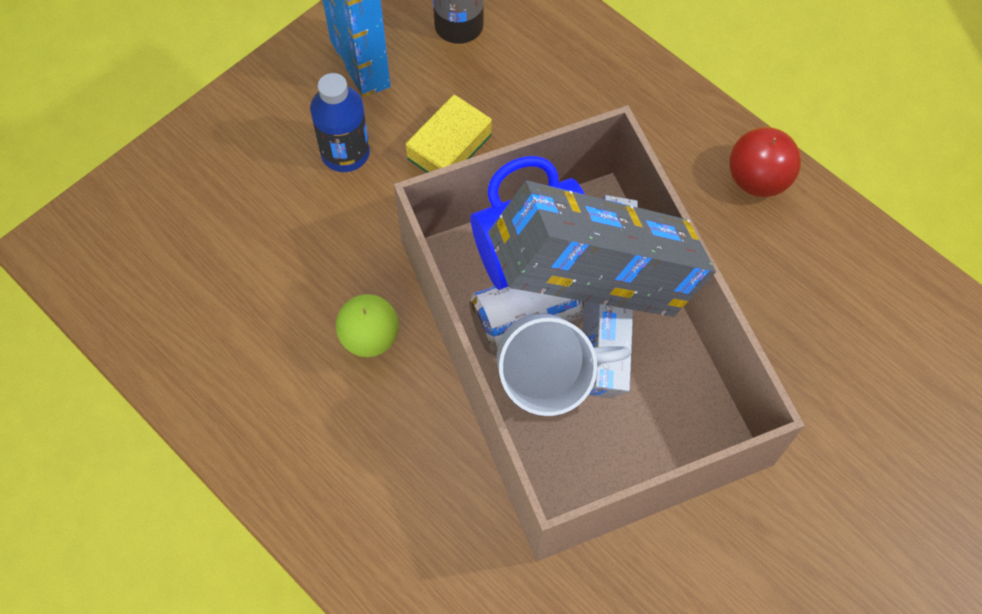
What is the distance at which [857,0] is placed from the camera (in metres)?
2.290

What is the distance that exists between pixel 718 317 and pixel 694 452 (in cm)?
13.9

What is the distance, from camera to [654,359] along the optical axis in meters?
1.178

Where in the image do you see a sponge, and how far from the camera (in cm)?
[449,136], 125.9 cm

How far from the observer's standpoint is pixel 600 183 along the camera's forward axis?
1270 millimetres

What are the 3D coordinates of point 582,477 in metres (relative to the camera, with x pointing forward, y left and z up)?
(1.123, -0.092, -0.170)

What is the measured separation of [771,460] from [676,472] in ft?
0.487

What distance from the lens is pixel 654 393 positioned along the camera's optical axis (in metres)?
1.162

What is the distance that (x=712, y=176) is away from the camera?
127.9 cm

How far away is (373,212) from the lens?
49.39 inches

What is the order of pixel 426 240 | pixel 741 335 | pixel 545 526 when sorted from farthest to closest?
pixel 426 240 > pixel 741 335 > pixel 545 526

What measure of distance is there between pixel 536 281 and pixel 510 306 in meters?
0.135

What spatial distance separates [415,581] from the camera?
42.53 inches

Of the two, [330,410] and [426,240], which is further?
[426,240]

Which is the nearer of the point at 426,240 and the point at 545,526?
the point at 545,526

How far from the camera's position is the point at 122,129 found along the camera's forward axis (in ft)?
7.017

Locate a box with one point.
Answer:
(598,251)

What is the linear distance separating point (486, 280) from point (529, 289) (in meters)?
0.218

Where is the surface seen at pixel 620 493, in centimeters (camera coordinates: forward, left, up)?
(99.6, -11.4, -16.5)
